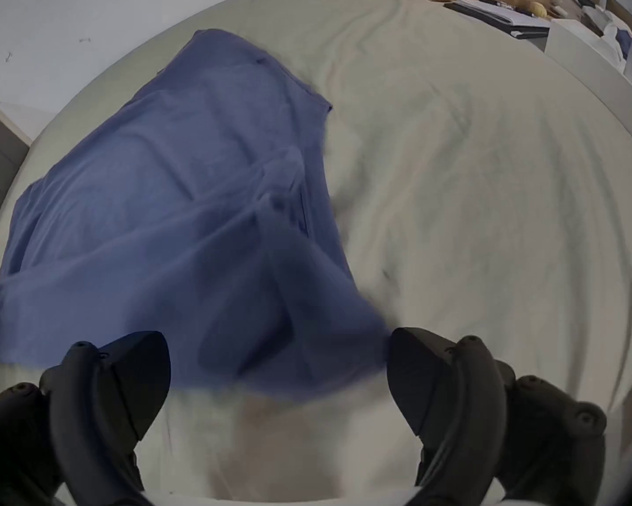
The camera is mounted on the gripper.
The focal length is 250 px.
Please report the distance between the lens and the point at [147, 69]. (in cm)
~34.9 cm
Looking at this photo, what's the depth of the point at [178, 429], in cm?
~11.7 cm
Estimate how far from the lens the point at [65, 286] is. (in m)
~0.194 m
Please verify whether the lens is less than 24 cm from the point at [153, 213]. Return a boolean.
true
